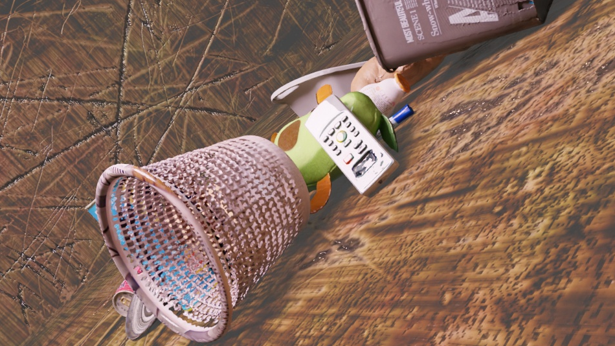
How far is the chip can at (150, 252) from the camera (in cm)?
86.3
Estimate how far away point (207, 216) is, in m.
0.946
